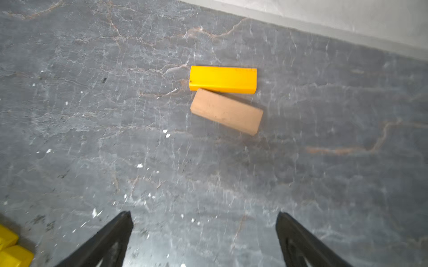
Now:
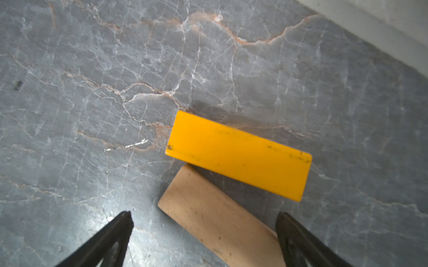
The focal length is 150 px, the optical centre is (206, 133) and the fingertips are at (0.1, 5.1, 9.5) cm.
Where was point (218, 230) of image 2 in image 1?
[222, 110]
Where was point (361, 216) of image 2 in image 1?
[291, 95]
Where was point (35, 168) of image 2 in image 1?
[119, 117]
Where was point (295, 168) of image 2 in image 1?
[250, 75]
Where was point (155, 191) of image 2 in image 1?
[186, 111]
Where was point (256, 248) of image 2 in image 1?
[242, 113]
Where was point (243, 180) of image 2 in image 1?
[228, 87]
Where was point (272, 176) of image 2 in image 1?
[241, 81]
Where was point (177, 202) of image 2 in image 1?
[199, 103]
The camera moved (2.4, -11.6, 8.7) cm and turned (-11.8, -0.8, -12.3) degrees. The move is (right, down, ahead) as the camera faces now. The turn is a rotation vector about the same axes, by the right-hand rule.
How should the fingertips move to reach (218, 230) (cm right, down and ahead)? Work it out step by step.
In image 1: (222, 110)
Lens distortion: small
Corrected for the turn = (222, 110) rotated by (11.8, 0.8, 12.3) degrees = (233, 82)
Shift in y = 82 − 230 = -148 px
Pixels from centre = 82 − 133 = -51 px
Depth = (focal length × move down − pixels from centre × move ahead) / shift = (150 × (-11.6) − (-51) × 8.7) / (-148) = (-1740 − (-443.7)) / (-148) = -1296.3 / (-148) = 8.8 cm
Right of the camera ≈ 0.7 cm
Down from the camera ≈ 5.3 cm
Offset = (right, down, depth) − fingertips = (0.7, 5.3, 8.8) − (0.1, 5.1, 9.5) = (0.6, 0.2, -0.7) cm
Between the fingers? yes
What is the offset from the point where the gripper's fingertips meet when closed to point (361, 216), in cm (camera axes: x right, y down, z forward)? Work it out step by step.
In image 1: (291, 95)
Lens distortion: small
Corrected for the turn = (291, 95) rotated by (11.8, 0.8, 12.3) degrees = (309, 81)
Shift in y = 81 − 216 = -135 px
Pixels from centre = 81 − 133 = -52 px
Depth = (focal length × move down − pixels from centre × move ahead) / shift = (150 × (-11.6) − (-52) × 8.7) / (-135) = (-1740 − (-452.4)) / (-135) = -1287.6 / (-135) = 9.5 cm
Right of the camera ≈ 9.8 cm
Down from the camera ≈ 5.0 cm
Offset = (right, down, depth) − fingertips = (9.8, 5.0, 9.5) − (0.1, 5.1, 9.5) = (9.7, -0.1, 0.0) cm
Between the fingers? no
